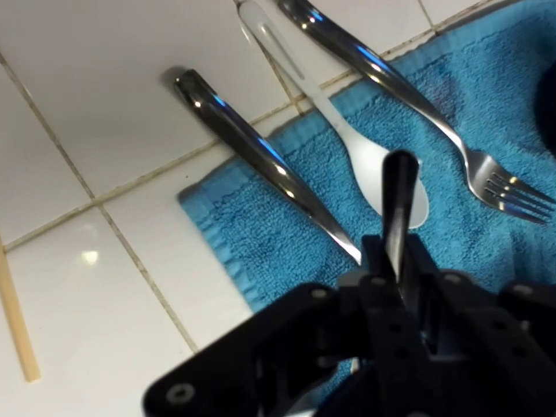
Question: Which of the spot at 477,232 or the spot at 178,136 is the shorter distance from the camera?
Answer: spot at 178,136

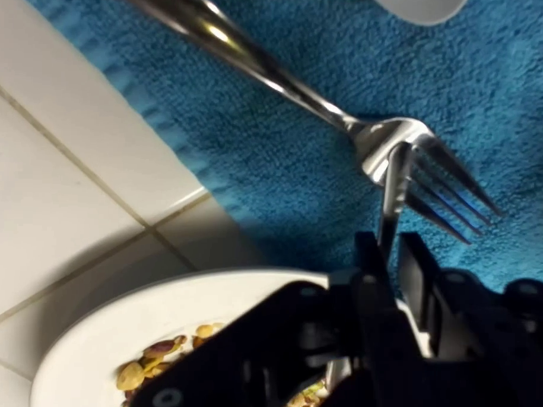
Question: Which of the small round shallow white plate at 196,305 or the slim silver metal spoon at 396,174 is the shorter distance from the camera?
Answer: slim silver metal spoon

